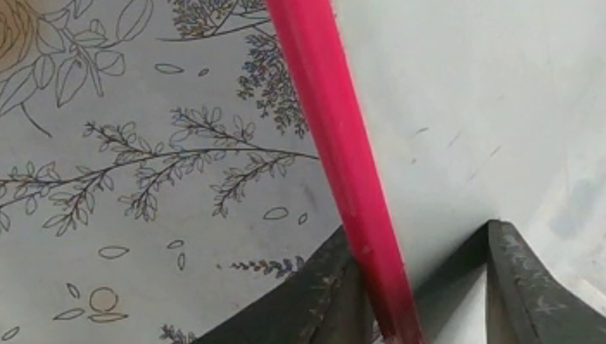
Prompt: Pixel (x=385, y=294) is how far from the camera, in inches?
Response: 4.7

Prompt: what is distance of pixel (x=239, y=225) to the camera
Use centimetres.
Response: 24.8

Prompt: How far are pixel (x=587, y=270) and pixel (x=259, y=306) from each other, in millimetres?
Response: 146

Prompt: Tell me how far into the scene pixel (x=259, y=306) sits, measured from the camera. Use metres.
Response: 0.100

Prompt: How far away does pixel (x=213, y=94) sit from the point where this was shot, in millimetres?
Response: 258

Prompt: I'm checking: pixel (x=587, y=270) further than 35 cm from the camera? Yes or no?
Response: No.

